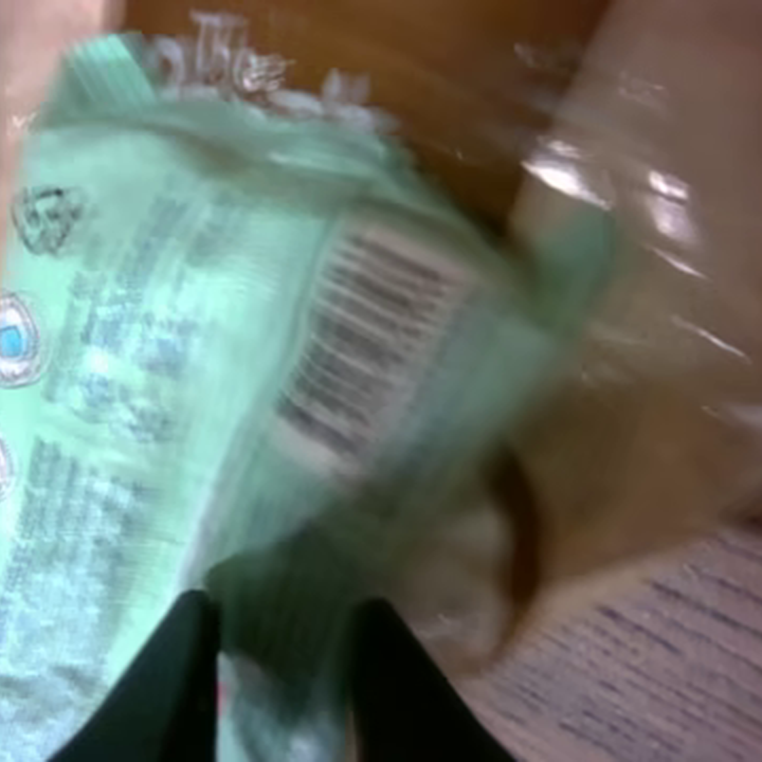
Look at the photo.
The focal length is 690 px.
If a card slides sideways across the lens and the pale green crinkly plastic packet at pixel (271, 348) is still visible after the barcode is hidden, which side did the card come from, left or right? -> right
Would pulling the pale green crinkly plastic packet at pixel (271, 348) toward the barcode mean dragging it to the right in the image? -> yes
